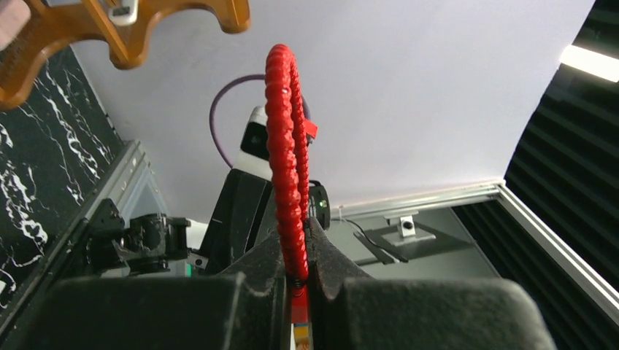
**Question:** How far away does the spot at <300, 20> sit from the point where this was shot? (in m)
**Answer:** approx. 0.574 m

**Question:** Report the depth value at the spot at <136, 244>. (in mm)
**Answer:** approx. 460 mm

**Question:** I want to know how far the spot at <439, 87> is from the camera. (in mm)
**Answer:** approx. 692 mm

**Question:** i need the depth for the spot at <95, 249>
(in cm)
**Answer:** approx. 47.5 cm

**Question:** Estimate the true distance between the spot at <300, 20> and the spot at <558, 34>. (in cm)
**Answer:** approx. 53.0 cm

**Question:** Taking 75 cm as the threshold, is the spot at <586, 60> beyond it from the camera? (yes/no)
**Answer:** yes

